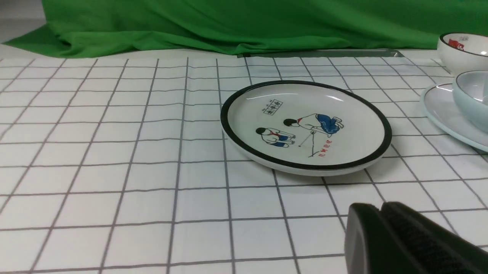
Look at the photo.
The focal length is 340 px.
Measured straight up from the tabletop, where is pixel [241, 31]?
3 cm
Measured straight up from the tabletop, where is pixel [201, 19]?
5 cm
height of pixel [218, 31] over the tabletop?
3 cm
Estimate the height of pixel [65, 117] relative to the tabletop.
0 cm
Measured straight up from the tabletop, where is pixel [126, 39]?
2 cm
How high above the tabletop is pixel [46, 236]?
0 cm
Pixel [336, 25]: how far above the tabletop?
5 cm
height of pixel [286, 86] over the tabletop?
2 cm
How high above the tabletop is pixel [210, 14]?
6 cm
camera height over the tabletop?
23 cm
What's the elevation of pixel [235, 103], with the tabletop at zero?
2 cm
